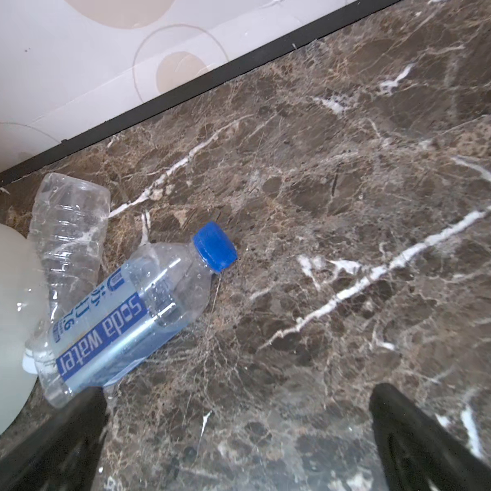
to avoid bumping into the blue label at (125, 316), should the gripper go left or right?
right
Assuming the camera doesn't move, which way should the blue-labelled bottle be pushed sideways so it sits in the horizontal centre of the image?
right
